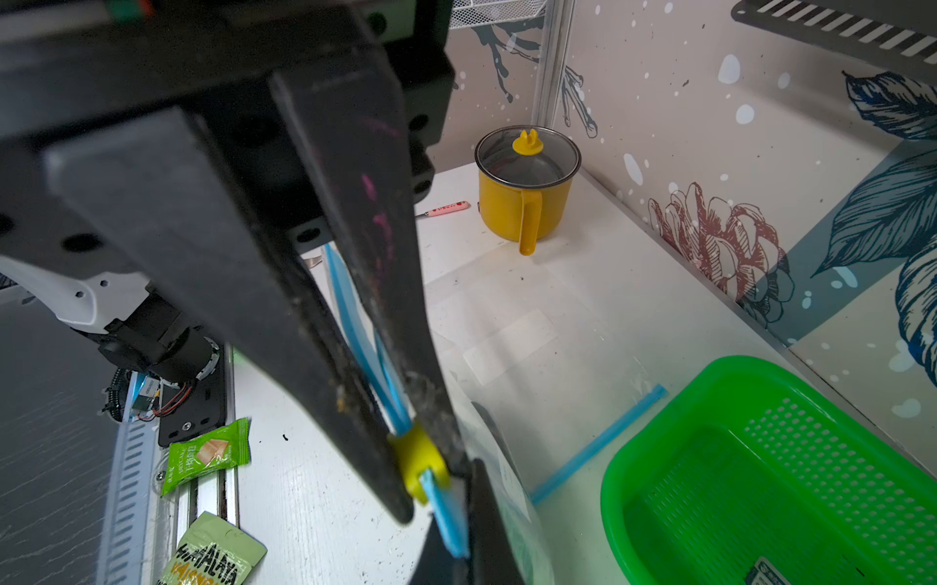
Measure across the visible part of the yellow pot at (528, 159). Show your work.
True span: about 14.7 cm
Opposite edges: (480, 171), (565, 202)
Span in the image = sqrt((565 - 480)^2 + (202 - 171)^2) = 90 px
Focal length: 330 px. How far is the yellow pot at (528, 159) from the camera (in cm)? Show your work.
Depth = focal length * true span / span in the image = 330 * 14.7 / 90 = 53.9 cm
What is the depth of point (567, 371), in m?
0.454
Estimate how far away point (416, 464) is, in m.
0.069
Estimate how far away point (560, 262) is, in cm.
56.8
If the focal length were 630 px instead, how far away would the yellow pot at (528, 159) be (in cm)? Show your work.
Depth = focal length * true span / span in the image = 630 * 14.7 / 90 = 102.9 cm
